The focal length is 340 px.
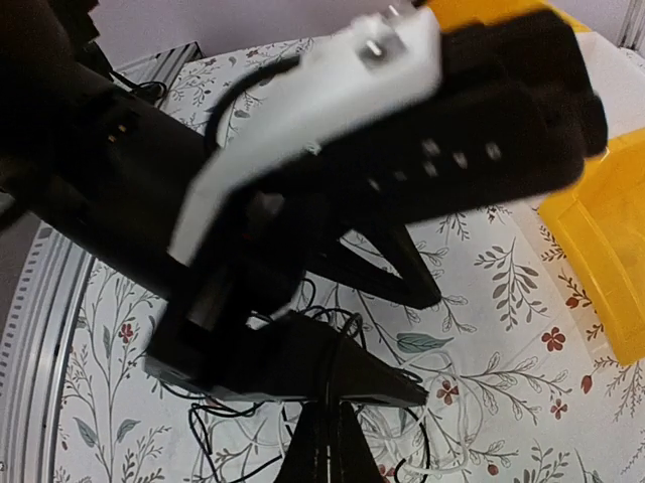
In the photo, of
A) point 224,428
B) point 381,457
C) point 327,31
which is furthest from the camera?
point 327,31

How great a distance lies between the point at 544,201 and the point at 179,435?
28.8 cm

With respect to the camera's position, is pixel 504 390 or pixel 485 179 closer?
pixel 485 179

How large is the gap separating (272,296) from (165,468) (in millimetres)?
195

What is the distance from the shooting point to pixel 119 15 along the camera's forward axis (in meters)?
0.41

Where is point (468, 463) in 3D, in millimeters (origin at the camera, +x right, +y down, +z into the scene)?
(84, 130, 158)

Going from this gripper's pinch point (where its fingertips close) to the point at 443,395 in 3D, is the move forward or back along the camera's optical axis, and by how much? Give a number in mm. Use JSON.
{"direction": "forward", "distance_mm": 88}

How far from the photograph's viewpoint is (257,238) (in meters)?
0.09

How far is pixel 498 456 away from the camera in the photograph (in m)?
0.16

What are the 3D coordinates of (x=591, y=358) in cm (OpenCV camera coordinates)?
(17.5, 7.9, 16.9)

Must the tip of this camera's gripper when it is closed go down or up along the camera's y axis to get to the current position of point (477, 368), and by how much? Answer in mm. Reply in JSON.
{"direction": "down", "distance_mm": 27}

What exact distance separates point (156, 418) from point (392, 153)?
241 millimetres

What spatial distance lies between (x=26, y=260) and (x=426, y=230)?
432 mm

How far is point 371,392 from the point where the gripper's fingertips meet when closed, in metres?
0.01

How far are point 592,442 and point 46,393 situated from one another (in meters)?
0.42

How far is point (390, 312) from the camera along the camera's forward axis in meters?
0.21

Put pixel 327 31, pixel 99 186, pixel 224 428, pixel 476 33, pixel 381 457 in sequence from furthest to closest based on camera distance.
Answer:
pixel 327 31, pixel 224 428, pixel 381 457, pixel 99 186, pixel 476 33

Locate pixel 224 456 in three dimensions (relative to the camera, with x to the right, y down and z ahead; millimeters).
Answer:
(-63, 138, 182)

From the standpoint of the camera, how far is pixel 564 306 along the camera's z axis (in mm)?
190

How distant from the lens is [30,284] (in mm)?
282

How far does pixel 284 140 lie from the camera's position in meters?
0.05

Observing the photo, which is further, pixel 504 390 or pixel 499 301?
pixel 499 301

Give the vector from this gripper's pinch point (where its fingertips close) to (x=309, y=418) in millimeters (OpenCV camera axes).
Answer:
(-5, -6, -13)

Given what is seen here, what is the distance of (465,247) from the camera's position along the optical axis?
22.6 cm

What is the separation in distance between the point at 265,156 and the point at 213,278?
3.6cm

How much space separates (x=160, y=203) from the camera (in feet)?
0.28

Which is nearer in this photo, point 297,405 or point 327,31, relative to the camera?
point 297,405
